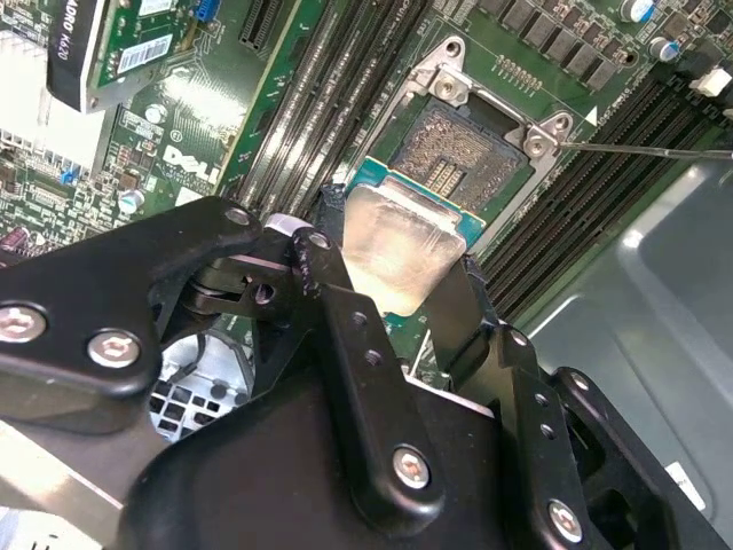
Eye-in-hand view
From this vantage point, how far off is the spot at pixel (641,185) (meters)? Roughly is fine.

About 0.20 m.

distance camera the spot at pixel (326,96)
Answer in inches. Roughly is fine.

About 7 in.

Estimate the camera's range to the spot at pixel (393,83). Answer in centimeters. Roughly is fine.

About 18 cm.

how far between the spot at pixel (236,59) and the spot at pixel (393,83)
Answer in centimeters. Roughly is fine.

About 6 cm.

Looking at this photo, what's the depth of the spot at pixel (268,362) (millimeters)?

About 102 mm.

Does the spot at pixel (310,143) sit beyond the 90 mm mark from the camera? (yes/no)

Yes.

